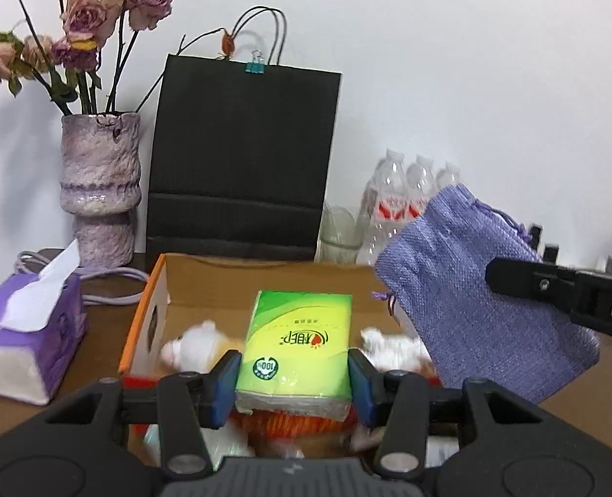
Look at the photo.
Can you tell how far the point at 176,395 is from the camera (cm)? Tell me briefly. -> 8.4 cm from the camera.
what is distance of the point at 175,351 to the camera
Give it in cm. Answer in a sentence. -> It's roughly 29.7 cm from the lens.
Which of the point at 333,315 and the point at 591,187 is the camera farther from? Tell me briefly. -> The point at 591,187, I'd say.
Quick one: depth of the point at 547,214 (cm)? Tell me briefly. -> Looks like 77.2 cm.
